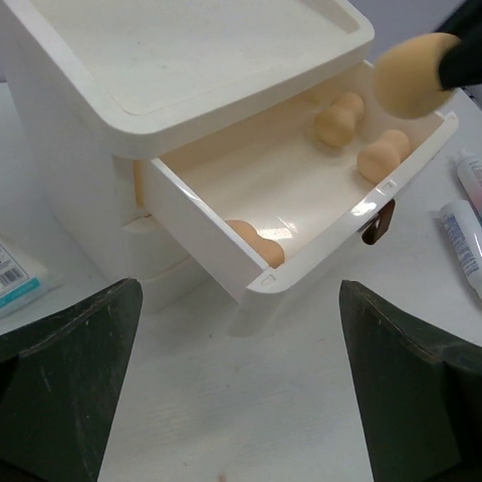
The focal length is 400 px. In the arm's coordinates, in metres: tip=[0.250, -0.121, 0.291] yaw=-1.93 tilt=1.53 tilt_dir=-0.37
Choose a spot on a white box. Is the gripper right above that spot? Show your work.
White box: at (167, 112)
Where the gripper would land: (185, 437)
Offset right in the image ≈ -0.044 m
Offset up in the image ≈ 0.133 m
Image right, in the arm's axes = (cos(yaw), sin(yaw)) = (cos(-1.93), sin(-1.93)) = (-0.352, -0.936)
Image up, in the arm's axes = (-sin(yaw), cos(yaw)) = (0.936, -0.352)
Move = offset right × image right + offset up × image up = -0.044 × (-0.352, -0.936) + 0.133 × (0.936, -0.352) = (0.140, -0.006) m
Target = tip + move = (0.250, -0.121) + (0.140, -0.006) = (0.390, -0.127) m
Length of the move = √(0.140² + (-0.006)²) = 0.140 m
Lined up (within 0.02 m)? 0.140 ≥ 0.02, so no
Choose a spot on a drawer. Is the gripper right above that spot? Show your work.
Drawer: at (263, 171)
Where the gripper would land: (185, 437)
Offset right in the image ≈ 0.037 m
Offset up in the image ≈ 0.187 m
Image right, in the arm's axes = (cos(yaw), sin(yaw)) = (cos(-1.93), sin(-1.93)) = (-0.352, -0.936)
Image up, in the arm's axes = (-sin(yaw), cos(yaw)) = (0.936, -0.352)
Move = offset right × image right + offset up × image up = 0.037 × (-0.352, -0.936) + 0.187 × (0.936, -0.352) = (0.162, -0.100) m
Target = tip + move = (0.250, -0.121) + (0.162, -0.100) = (0.412, -0.221) m
Length of the move = √(0.162² + (-0.100)²) = 0.190 m
Lined up (within 0.02 m)? 0.190 ≥ 0.02, so no
